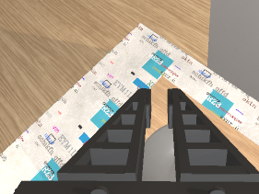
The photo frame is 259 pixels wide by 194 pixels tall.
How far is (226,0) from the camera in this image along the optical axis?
76.2 cm

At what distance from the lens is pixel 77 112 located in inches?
21.58

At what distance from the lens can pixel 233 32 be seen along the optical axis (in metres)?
0.876

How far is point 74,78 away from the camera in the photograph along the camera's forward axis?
155.0 cm

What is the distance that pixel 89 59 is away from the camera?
62.00 inches
